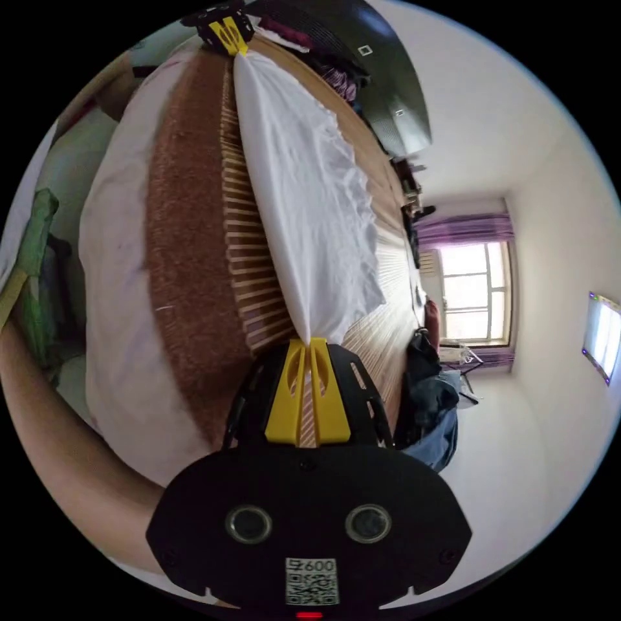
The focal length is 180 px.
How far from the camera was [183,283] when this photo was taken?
0.139m

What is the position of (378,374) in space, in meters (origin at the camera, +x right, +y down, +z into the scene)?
(0.224, 0.178, 0.532)

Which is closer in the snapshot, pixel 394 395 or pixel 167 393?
pixel 167 393

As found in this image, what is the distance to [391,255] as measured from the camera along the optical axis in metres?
0.795

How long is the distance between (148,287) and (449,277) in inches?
258.52

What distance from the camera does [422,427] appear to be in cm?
72.3

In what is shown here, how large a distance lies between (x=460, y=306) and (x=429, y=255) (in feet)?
6.490

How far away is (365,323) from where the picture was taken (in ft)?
1.569

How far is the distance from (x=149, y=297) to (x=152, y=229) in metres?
0.061

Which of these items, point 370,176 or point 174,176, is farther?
point 370,176

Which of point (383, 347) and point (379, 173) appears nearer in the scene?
point (383, 347)

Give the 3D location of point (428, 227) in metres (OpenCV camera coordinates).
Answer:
(3.555, -2.630, 4.264)

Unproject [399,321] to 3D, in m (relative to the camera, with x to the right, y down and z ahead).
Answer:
(0.444, 0.019, 0.812)

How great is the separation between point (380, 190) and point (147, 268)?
1105 millimetres

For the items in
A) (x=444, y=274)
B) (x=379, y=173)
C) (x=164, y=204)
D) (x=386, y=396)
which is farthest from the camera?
(x=444, y=274)

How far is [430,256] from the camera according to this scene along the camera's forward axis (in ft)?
15.310

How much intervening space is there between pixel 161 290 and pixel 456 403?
1.134 m

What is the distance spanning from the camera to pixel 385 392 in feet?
1.909

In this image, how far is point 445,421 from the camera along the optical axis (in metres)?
0.703

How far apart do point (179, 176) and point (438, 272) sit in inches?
249.00

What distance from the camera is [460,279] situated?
4.455 metres

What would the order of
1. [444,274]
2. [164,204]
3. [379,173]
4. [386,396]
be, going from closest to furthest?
[164,204]
[386,396]
[379,173]
[444,274]

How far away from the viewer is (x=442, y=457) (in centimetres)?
65.3
